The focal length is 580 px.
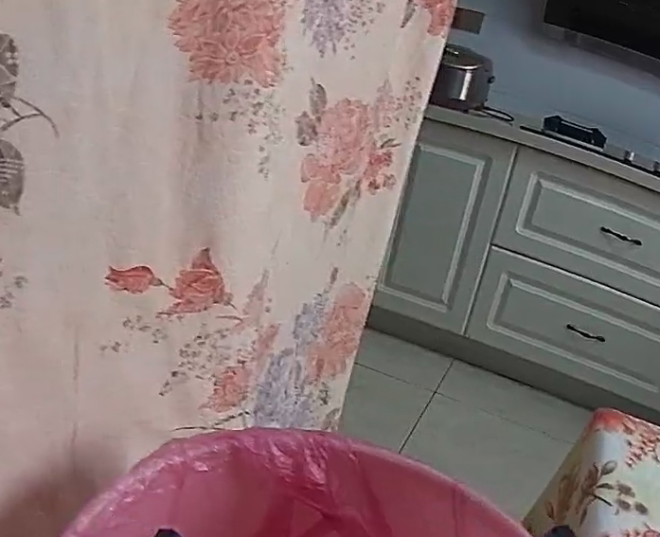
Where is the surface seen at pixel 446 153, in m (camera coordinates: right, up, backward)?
(0.349, 0.360, -1.753)

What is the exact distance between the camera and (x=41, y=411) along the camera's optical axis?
0.27m

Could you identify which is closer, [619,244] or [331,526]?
[331,526]

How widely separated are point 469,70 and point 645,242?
0.77 metres

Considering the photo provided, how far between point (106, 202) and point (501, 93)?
2110 mm

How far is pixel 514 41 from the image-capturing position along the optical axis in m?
2.07

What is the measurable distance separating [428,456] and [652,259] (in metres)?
0.90

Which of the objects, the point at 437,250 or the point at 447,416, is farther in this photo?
the point at 437,250

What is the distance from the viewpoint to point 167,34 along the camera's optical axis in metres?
0.28

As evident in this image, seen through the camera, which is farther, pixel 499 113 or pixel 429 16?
pixel 499 113

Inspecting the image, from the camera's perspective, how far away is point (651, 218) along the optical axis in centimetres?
153.5

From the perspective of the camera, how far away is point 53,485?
282 millimetres

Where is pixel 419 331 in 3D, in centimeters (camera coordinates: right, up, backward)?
(30.1, -20.7, -193.9)

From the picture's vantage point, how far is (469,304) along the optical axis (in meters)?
1.84

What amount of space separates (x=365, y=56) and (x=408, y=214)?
137.8cm

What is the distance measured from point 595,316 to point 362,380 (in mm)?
750

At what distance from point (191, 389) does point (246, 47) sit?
223 millimetres

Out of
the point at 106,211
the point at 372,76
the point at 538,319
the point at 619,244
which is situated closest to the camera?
the point at 106,211

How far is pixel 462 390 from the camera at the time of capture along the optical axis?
175.5 cm

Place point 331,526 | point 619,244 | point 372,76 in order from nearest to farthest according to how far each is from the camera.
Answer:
point 331,526 → point 372,76 → point 619,244

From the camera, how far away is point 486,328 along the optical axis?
1.84 meters

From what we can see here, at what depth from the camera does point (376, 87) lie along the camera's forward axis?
52.7cm

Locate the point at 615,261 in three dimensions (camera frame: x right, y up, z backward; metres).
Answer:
(0.849, 0.049, -1.609)
